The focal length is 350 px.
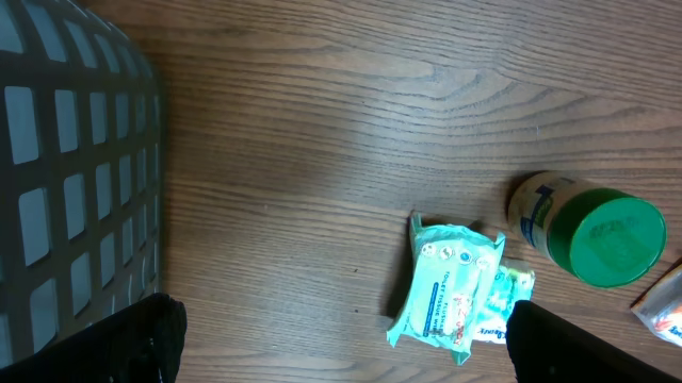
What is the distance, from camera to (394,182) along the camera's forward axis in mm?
295

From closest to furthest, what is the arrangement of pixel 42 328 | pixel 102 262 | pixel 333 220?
pixel 42 328 → pixel 102 262 → pixel 333 220

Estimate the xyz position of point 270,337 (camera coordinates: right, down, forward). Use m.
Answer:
(-0.069, 0.139, 0.330)

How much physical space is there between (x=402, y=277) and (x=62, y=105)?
0.895ft

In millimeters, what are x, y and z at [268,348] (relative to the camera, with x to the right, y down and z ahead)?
(-71, 151, 333)

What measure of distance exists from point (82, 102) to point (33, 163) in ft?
0.123

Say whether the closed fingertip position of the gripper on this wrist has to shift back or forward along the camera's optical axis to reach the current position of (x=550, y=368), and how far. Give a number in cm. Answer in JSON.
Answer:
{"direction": "back", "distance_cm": 1.8}

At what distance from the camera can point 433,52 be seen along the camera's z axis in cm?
26.9

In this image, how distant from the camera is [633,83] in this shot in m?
0.283

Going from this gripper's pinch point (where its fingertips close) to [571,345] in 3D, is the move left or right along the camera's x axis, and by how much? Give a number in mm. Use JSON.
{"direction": "right", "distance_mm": 48}

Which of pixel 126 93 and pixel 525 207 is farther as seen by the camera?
pixel 525 207

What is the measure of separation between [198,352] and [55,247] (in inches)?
9.59

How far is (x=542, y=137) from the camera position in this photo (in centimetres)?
29.1

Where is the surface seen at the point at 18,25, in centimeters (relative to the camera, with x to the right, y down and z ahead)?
(-10.6, -5.5, 11.3)

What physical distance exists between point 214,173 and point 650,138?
37.3 centimetres

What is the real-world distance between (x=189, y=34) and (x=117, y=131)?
121 millimetres

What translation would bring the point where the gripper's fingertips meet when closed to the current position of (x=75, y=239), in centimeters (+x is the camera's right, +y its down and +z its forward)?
(-10.9, -1.4, 4.6)

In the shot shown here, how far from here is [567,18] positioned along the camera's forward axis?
268mm

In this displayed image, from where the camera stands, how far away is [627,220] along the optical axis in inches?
8.74

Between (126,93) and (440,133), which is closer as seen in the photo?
(126,93)

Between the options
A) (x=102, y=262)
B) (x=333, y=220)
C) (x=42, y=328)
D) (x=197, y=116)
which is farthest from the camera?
(x=333, y=220)

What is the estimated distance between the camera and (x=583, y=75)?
27.9 cm

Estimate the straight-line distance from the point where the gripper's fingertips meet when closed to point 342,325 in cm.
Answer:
25.2

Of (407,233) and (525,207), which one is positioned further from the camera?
(407,233)

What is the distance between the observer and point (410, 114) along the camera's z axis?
0.922ft

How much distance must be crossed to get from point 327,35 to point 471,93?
123mm

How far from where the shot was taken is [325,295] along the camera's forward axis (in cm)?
32.0
